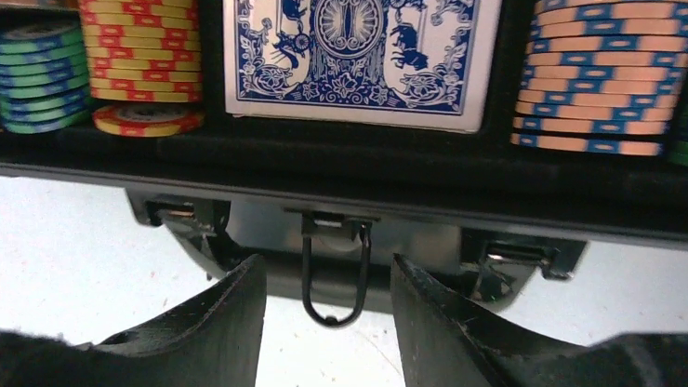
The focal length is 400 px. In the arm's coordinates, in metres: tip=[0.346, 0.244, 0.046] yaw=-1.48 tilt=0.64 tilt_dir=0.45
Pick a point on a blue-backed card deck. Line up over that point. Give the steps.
Blue-backed card deck: pixel (357, 58)
Going straight down, the gripper lands at: (336, 251)
Offset right in the image ≈ 0.009 m
Offset up in the image ≈ 0.073 m
Image right, in the arm's axes = (cos(yaw), sin(yaw)) = (cos(-1.48), sin(-1.48)) = (0.091, -0.996)
Image up, in the arm's axes = (-sin(yaw), cos(yaw)) = (0.996, 0.091)
Move = offset right × image right + offset up × image up = 0.009 × (0.091, -0.996) + 0.073 × (0.996, 0.091) = (0.074, -0.002) m
Target = tip + move = (0.346, 0.244) + (0.074, -0.002) = (0.420, 0.242) m
Distance to move = √(0.074² + (-0.002)²) = 0.074 m
Lined up before moving (within 0.02 m)? 0.074 ≥ 0.02, so no
